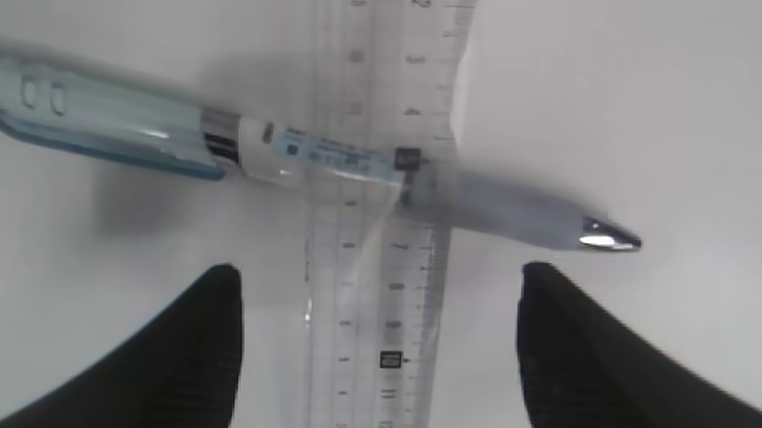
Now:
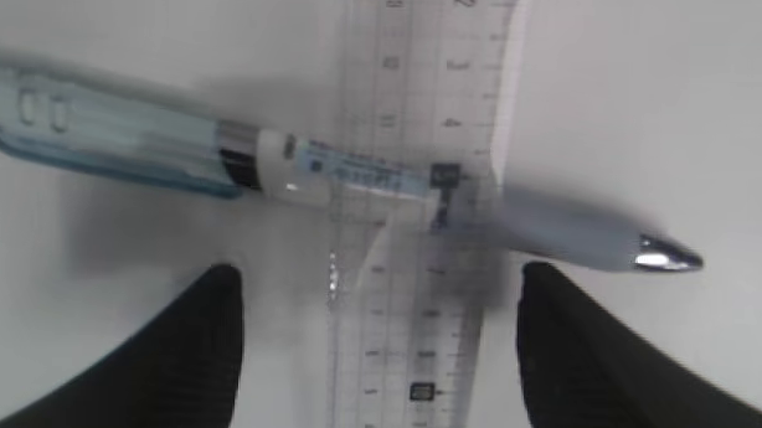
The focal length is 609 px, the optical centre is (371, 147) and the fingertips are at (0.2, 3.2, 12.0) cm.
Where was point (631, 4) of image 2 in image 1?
[568, 8]
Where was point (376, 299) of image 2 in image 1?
[347, 273]
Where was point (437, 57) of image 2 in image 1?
[397, 52]
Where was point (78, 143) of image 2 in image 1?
[77, 126]
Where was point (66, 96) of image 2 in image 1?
[65, 83]
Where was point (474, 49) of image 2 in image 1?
[430, 45]
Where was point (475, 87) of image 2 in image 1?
[432, 79]
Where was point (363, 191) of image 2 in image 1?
[334, 174]
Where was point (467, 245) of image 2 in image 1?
[429, 223]
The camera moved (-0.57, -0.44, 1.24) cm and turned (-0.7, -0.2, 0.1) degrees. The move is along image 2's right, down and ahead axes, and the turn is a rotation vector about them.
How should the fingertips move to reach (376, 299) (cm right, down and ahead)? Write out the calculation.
Same point in image 1: (347, 273)
Lens distortion: small
Without the rotation = (347, 273) rotated by (0.7, 0.2, -0.1) degrees = (349, 265)
Parallax in y = 265 − 299 = -34 px
Pixels from centre = 265 − 147 = 118 px
Depth = (focal length × move down − pixels from centre × move ahead) ÷ parallax = (609 × (-0.44) − 118 × 1.24) ÷ (-34) = (-267.96 − 146.32) ÷ (-34) = -414.28 ÷ (-34) = 12.2 cm
Right of the camera = (x − centre x) × depth ÷ focal length = (376 − 371) × 12.2 ÷ 609 = 0.1 cm
Down from the camera = (y − centre y) × depth ÷ focal length = (299 − 147) × 12.2 ÷ 609 = 3.0 cm
From the fingertips = (right, down, depth) − fingertips = (0.1, 3.0, 12.2) − (0.2, 3.2, 12.0) = (-0.1, -0.2, 0.2) cm
Would the fingertips close on that exact spot? yes
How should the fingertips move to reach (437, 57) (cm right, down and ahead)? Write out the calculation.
Same point in image 1: (397, 52)
Lens distortion: small
Without the rotation = (397, 52) rotated by (0.7, 0.2, -0.1) degrees = (399, 44)
Parallax in x = 399 − 437 = -38 px
Pixels from centre = 399 − 371 = 28 px
Depth = (focal length × move right − pixels from centre × move ahead) ÷ parallax = (609 × (-0.57) − 28 × 1.24) ÷ (-38) = (-347.13 − 34.72) ÷ (-38) = -381.85 ÷ (-38) = 10.0 cm
Right of the camera = (x − centre x) × depth ÷ focal length = (437 − 371) × 10.0 ÷ 609 = 1.1 cm
Down from the camera = (y − centre y) × depth ÷ focal length = (57 − 147) × 10.0 ÷ 609 = -1.5 cm
From the fingertips = (right, down, depth) − fingertips = (1.1, -1.5, 10.0) − (0.2, 3.2, 12.0) = (0.9, -4.7, -2.0) cm
Would the fingertips close on that exact spot? no
